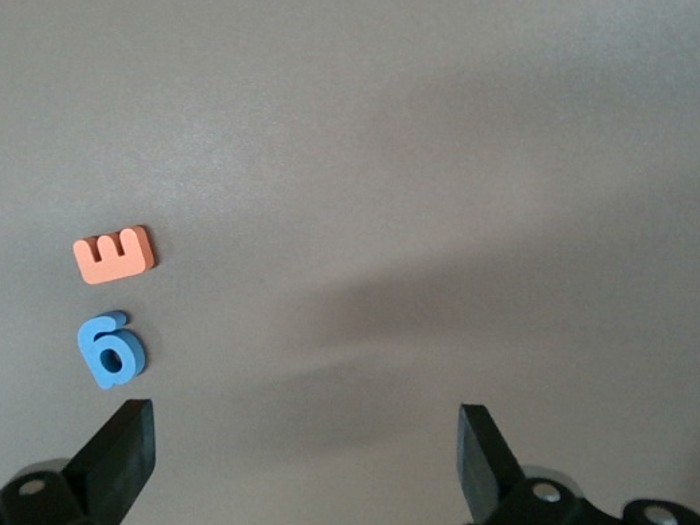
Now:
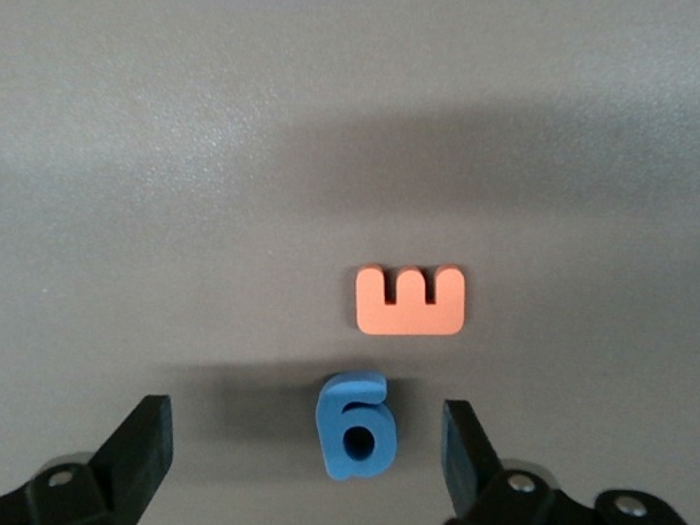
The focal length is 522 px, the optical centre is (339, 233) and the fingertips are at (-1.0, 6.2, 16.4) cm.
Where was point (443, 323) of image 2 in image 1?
[133, 266]
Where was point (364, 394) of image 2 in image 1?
[103, 325]
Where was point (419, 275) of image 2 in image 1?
[108, 238]
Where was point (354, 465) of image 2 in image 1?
[113, 376]
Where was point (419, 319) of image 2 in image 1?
[118, 267]
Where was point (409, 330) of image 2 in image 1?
[115, 276]
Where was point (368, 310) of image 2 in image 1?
[86, 268]
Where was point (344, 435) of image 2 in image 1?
[100, 356]
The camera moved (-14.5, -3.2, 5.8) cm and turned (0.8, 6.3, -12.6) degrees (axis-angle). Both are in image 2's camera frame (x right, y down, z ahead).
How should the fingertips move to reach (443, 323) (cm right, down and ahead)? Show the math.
Match in image 1: (133, 266)
Lens distortion: small
Without the rotation = (133, 266) rotated by (-0.8, -6.3, 12.6) degrees = (60, 221)
Disparity in x = 60 − 443 = -383 px
Pixels from centre = 60 − 339 = -279 px
Depth = (focal length × move right − pixels from centre × move ahead) ÷ disparity = (522 × (-14.5) − (-279) × 5.8) ÷ (-383) = (-7569 − (-1618.2)) ÷ (-383) = -5950.8 ÷ (-383) = 15.5 cm
Right of the camera = (x − centre x) × depth ÷ focal length = (443 − 339) × 15.5 ÷ 522 = 3.1 cm
Down from the camera = (y − centre y) × depth ÷ focal length = (323 − 233) × 15.5 ÷ 522 = 2.7 cm
Offset = (right, down, depth) − fingertips = (3.1, 2.7, 15.5) − (-1.0, 6.2, 16.4) = (4.1, -3.5, -0.9) cm
Between the fingers? no
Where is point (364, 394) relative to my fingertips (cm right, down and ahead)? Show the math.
Match in image 1: (103, 325)
Lens distortion: small
Without the rotation = (103, 325) rotated by (-0.8, -6.3, 12.6) degrees = (13, 275)
Disparity in x = 13 − 364 = -351 px
Pixels from centre = 13 − 339 = -326 px
Depth = (focal length × move right − pixels from centre × move ahead) ÷ disparity = (522 × (-14.5) − (-326) × 5.8) ÷ (-351) = (-7569 − (-1890.8)) ÷ (-351) = -5678.2 ÷ (-351) = 16.2 cm
Right of the camera = (x − centre x) × depth ÷ focal length = (364 − 339) × 16.2 ÷ 522 = 0.8 cm
Down from the camera = (y − centre y) × depth ÷ focal length = (394 − 233) × 16.2 ÷ 522 = 5.0 cm
Offset = (right, down, depth) − fingertips = (0.8, 5.0, 16.2) − (-1.0, 6.2, 16.4) = (1.8, -1.2, -0.2) cm
Between the fingers? maybe
